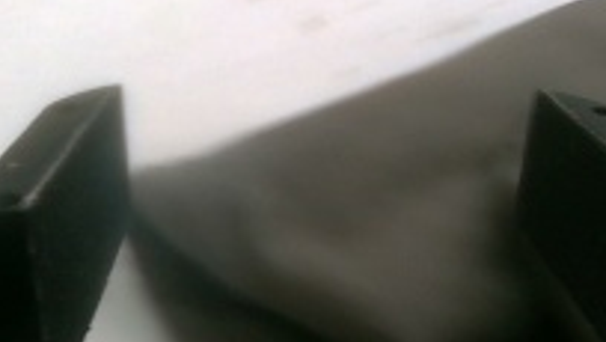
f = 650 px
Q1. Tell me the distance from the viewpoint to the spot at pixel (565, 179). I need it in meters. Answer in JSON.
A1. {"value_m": 0.095}

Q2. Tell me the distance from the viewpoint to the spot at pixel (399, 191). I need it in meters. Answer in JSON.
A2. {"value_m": 0.181}

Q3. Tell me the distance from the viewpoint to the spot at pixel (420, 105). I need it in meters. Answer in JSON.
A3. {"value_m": 0.203}

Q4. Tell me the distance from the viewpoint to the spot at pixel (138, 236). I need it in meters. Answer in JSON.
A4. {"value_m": 0.149}

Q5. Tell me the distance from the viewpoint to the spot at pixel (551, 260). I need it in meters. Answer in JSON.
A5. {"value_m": 0.100}

